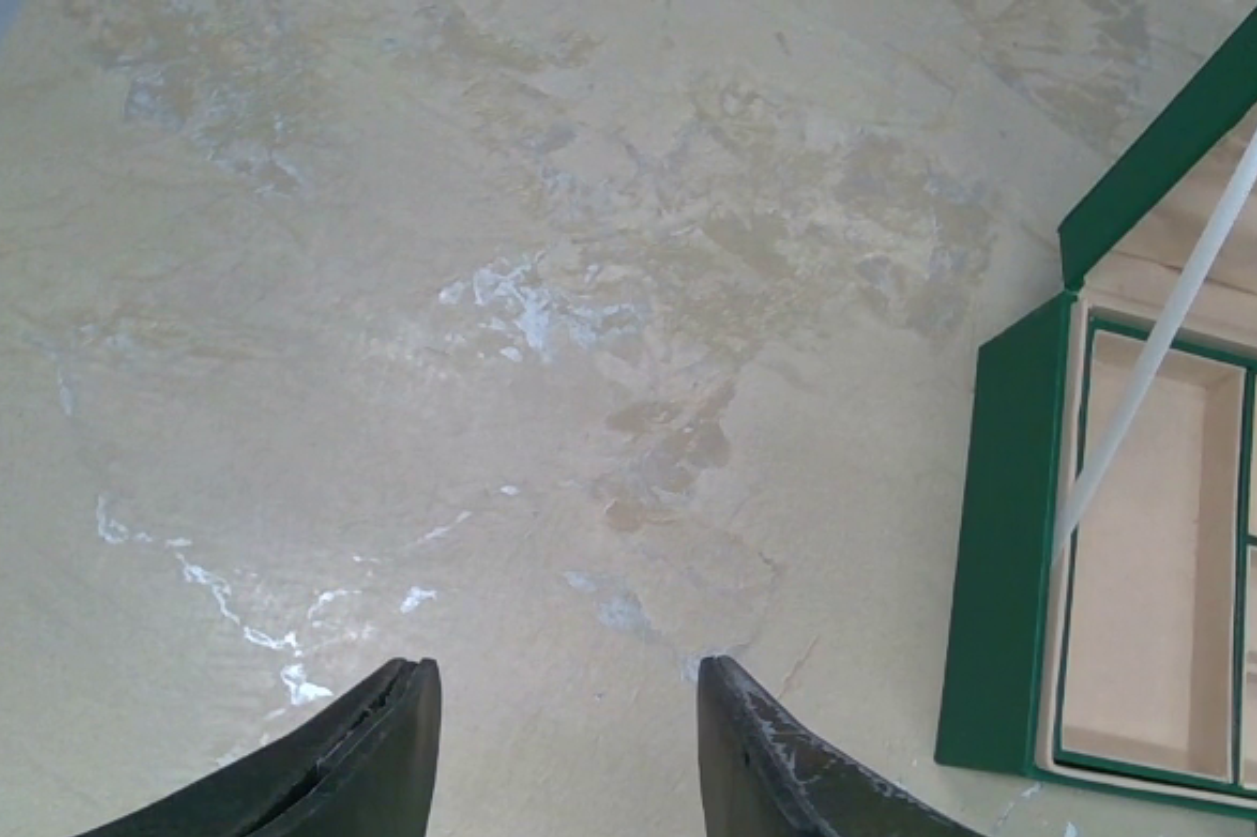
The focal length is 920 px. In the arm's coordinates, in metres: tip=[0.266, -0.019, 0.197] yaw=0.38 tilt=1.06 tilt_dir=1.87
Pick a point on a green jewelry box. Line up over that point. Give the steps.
Green jewelry box: pixel (1232, 662)
Going straight down, the gripper lands at: (510, 708)
Offset right in the picture ≈ 0.239 m
Offset up in the picture ≈ 0.016 m
Picture right, in the arm's axes = (cos(yaw), sin(yaw)) = (cos(0.38), sin(0.38)) = (0.929, 0.371)
Picture up, in the arm's axes = (-sin(yaw), cos(yaw)) = (-0.371, 0.929)
Move = offset right × picture right + offset up × picture up = 0.239 × (0.929, 0.371) + 0.016 × (-0.371, 0.929) = (0.216, 0.104) m
New position = tip + move = (0.266, -0.019) + (0.216, 0.104) = (0.482, 0.085) m
Distance to move = √(0.216² + 0.104²) = 0.240 m
Already lined up (within 0.02 m)? 0.240 ≥ 0.02, so no
